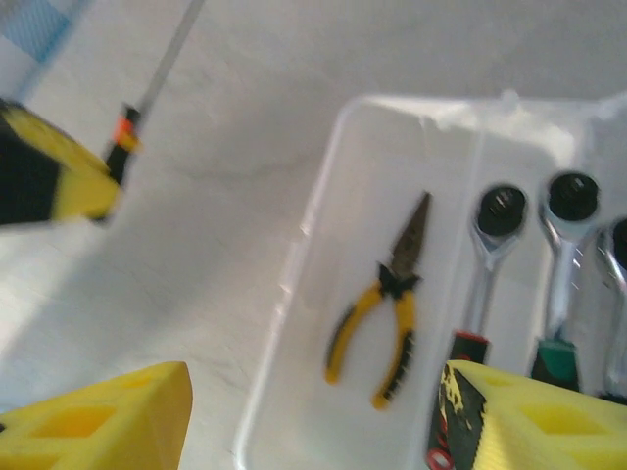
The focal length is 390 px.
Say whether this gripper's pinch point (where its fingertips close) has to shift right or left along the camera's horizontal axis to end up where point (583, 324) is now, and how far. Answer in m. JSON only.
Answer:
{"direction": "right", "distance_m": 0.129}

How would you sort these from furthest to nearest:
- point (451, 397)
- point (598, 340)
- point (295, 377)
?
1. point (295, 377)
2. point (598, 340)
3. point (451, 397)

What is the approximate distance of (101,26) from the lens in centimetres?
56.9

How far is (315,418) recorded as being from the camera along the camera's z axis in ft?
0.936

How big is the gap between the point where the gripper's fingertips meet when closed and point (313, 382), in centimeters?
21.6

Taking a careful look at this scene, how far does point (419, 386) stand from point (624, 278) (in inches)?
5.63

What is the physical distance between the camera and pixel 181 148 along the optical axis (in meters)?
0.428

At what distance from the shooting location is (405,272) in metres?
0.286

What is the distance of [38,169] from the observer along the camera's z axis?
7.65 inches

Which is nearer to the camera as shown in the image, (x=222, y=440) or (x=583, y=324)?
(x=583, y=324)

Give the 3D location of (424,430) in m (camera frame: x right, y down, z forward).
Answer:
(0.078, 0.131, 0.258)

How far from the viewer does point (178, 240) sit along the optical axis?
1.272ft

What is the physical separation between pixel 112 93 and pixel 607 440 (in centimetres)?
58.7

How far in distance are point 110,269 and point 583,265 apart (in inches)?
16.21

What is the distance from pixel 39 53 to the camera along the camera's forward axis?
0.616 meters

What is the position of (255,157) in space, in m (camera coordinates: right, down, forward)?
(-0.054, -0.080, 0.387)

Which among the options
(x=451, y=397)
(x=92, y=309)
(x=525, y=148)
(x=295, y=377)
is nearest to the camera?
(x=451, y=397)

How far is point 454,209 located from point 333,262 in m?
0.102

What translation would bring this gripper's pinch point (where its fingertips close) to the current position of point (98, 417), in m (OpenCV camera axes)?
(-0.040, -0.002, -0.023)

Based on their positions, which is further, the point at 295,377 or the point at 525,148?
the point at 295,377

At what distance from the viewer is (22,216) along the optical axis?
201mm

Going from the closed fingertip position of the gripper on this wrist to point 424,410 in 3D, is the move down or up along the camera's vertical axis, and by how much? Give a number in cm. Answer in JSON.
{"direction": "down", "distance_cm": 8.4}

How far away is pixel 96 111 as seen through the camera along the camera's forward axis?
0.506 meters

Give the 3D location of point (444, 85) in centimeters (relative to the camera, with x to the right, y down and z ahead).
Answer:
(12.0, -13.3, 33.8)

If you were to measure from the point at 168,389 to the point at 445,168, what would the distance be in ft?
0.928

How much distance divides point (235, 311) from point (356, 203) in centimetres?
14.2
